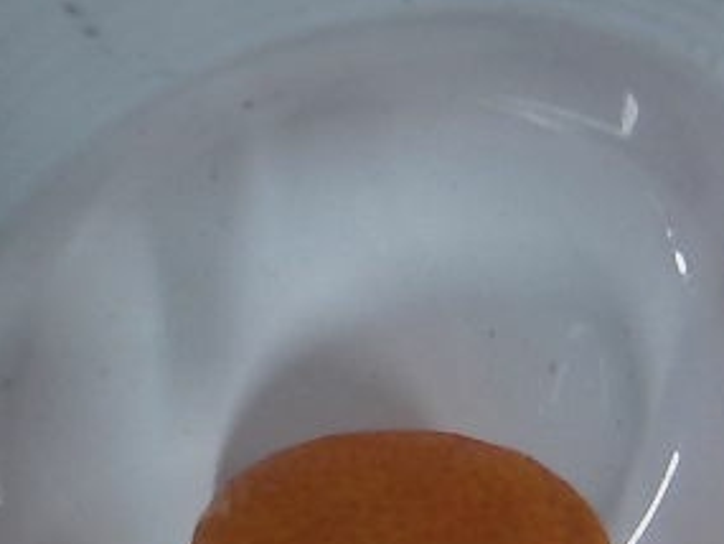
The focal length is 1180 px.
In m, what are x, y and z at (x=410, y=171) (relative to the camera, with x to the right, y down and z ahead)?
(0.008, -0.018, 0.209)

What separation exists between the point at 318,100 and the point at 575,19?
4.2 centimetres

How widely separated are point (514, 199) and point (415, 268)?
0.071ft

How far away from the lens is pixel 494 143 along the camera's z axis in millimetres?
209

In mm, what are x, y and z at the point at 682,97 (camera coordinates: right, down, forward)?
(54, -29, 202)

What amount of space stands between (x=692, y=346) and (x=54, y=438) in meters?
0.123

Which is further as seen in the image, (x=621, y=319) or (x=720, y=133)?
(x=621, y=319)

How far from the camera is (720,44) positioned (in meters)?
0.195

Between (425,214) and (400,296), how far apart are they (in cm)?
1.7

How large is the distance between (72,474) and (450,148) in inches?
3.47

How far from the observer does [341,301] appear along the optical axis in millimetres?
217

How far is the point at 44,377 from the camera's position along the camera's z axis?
0.642ft

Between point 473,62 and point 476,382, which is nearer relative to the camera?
point 473,62

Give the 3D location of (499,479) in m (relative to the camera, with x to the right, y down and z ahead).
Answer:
(0.024, 0.036, 0.204)

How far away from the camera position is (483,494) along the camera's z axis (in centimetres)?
20.1

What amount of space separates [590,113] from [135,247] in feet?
0.268

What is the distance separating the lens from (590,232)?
22.2 centimetres

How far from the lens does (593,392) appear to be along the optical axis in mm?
236

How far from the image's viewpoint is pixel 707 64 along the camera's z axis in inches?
7.75

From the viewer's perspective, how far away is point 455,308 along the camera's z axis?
0.731 ft

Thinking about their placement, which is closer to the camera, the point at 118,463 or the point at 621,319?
the point at 118,463
